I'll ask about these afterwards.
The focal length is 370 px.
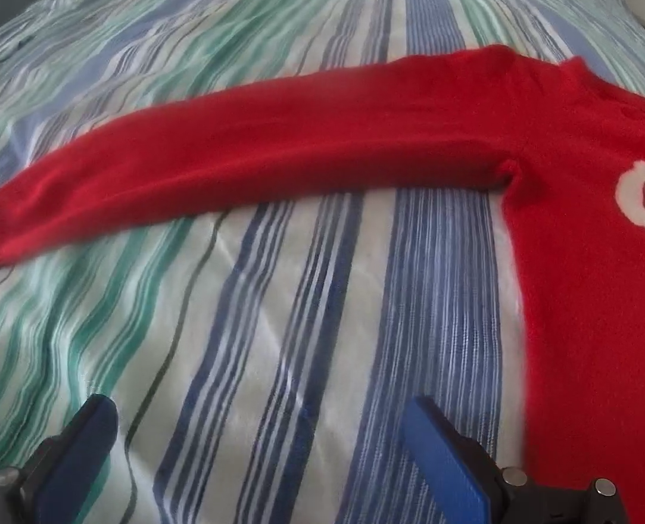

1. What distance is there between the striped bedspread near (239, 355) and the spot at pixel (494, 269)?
Roughly 110 millimetres
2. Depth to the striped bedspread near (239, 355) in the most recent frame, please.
Roughly 122 millimetres
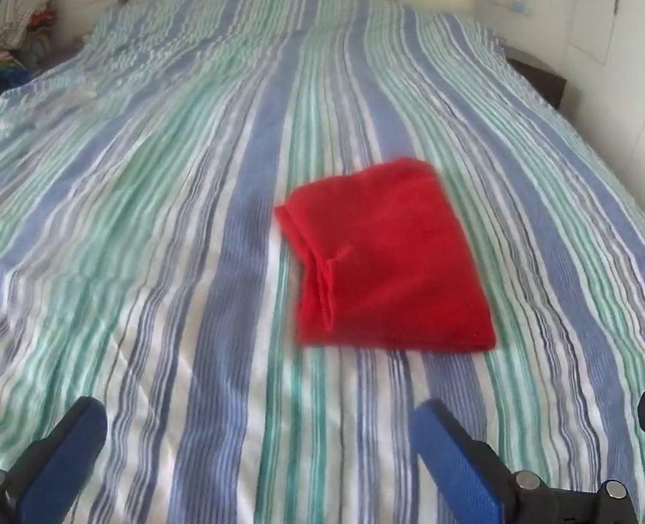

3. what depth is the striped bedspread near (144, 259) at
Roughly 349 millimetres
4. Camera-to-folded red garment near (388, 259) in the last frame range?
Roughly 342 millimetres
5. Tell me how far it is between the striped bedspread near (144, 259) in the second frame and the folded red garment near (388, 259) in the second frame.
Roughly 246 millimetres
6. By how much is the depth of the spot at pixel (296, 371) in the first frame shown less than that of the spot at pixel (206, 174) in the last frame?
339 millimetres
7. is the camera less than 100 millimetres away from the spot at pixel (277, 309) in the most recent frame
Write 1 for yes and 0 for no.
0
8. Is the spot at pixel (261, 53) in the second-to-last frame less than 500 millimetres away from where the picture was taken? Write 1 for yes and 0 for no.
1
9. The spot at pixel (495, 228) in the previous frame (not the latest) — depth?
Roughly 157 millimetres
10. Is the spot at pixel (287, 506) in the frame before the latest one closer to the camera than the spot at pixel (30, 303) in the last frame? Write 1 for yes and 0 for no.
1
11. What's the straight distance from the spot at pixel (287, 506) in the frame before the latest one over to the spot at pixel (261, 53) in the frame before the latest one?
Roughly 275 millimetres
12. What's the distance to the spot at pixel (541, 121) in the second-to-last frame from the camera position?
Roughly 199 millimetres
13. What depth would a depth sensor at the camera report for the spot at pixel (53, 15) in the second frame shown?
Roughly 1301 millimetres
